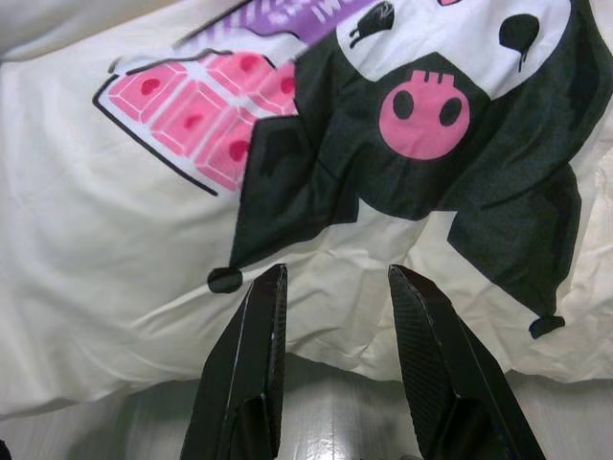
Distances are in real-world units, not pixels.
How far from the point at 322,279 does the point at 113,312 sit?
4.39 inches

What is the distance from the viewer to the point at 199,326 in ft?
0.72

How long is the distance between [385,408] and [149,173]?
0.47 metres

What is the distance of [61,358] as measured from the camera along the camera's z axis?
0.21 m

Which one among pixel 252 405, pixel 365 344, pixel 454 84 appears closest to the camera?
pixel 252 405

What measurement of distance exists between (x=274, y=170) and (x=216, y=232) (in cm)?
4.3

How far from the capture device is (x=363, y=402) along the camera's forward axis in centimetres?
54.1

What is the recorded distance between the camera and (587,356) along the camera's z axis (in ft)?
0.73

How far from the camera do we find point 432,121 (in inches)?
7.19

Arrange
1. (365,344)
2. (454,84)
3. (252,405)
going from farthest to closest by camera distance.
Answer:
(365,344) → (454,84) → (252,405)

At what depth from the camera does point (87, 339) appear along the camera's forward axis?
0.689 ft

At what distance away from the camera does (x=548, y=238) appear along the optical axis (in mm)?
192

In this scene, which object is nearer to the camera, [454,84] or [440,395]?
[440,395]

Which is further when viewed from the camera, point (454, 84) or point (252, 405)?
point (454, 84)

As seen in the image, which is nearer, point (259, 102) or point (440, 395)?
point (440, 395)

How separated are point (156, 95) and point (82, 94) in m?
0.04

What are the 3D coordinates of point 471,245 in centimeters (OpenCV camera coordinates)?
(8.4, 0.9, 19.9)

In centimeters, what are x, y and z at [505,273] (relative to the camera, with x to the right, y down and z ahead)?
(10.2, 2.3, 20.1)

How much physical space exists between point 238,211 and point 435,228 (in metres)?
0.10

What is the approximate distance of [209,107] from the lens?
19.0cm

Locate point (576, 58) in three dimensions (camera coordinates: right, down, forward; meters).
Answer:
(0.124, -0.077, 0.181)

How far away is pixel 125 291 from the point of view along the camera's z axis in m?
0.21

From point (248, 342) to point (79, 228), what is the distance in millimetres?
158
